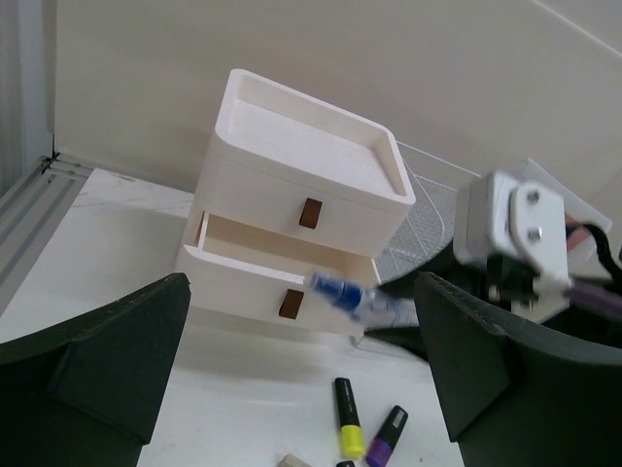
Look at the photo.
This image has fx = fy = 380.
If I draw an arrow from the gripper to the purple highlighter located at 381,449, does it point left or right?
right
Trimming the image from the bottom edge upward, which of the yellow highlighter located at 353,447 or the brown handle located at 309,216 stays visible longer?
the brown handle
